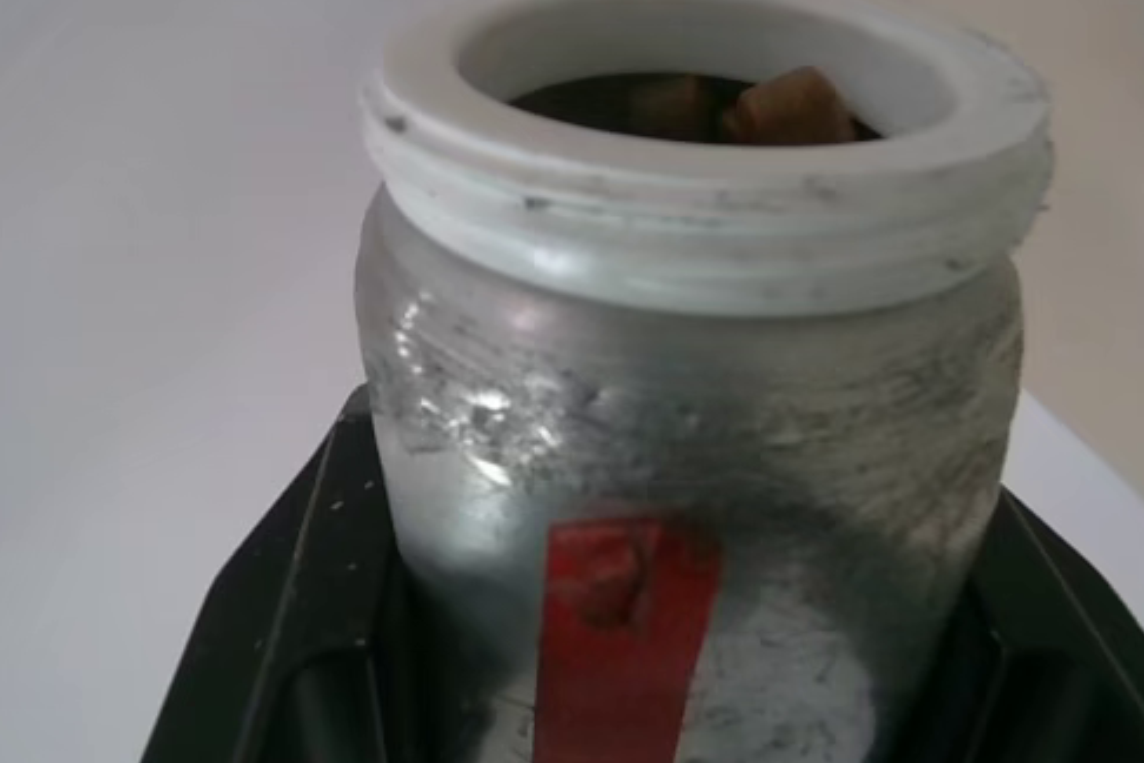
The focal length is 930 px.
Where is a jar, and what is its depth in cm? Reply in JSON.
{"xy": [693, 387], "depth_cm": 5.3}
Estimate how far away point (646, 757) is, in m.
0.06
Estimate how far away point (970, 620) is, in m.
0.06
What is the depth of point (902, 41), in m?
0.06
